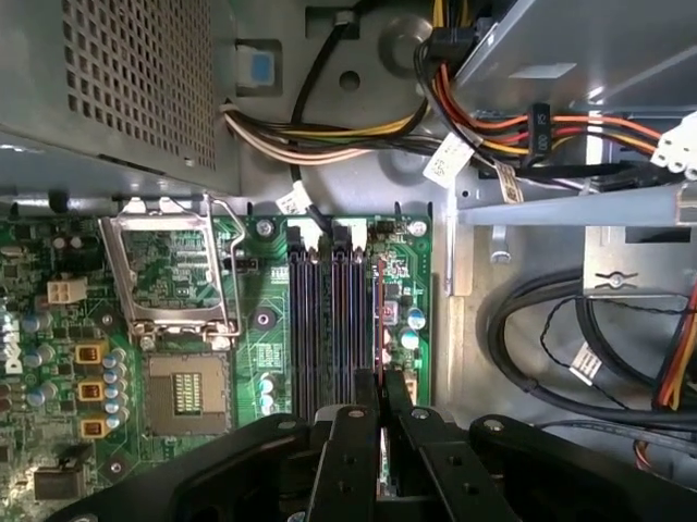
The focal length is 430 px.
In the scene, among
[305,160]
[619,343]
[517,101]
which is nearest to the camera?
[517,101]

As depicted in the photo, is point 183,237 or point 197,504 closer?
point 197,504

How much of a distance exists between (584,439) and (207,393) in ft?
0.637

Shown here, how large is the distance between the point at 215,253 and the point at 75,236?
0.071 m

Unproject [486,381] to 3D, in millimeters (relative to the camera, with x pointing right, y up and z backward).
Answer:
(72, -61, -226)

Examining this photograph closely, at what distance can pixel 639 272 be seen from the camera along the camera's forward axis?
0.165 meters

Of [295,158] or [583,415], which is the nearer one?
[295,158]

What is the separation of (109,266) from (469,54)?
0.179m

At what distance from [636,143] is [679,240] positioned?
4.7 cm

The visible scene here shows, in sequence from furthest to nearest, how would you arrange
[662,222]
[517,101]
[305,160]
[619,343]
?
[619,343]
[305,160]
[517,101]
[662,222]

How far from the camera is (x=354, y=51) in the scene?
204mm

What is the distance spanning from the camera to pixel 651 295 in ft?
0.543

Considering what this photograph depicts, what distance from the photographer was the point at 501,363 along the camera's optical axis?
0.718 ft

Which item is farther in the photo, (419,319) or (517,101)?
(419,319)

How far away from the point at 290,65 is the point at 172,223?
9.4 cm

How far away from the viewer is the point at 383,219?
0.669 feet

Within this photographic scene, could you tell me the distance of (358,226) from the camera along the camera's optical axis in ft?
0.624

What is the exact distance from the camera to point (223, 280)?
0.198 meters

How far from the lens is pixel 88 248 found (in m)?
0.199

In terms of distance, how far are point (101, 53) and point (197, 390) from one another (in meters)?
0.161

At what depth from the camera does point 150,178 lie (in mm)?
123

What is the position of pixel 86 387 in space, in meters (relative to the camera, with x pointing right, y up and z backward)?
(-0.123, -0.057, -0.200)

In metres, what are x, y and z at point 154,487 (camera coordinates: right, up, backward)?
(-0.037, -0.043, -0.082)
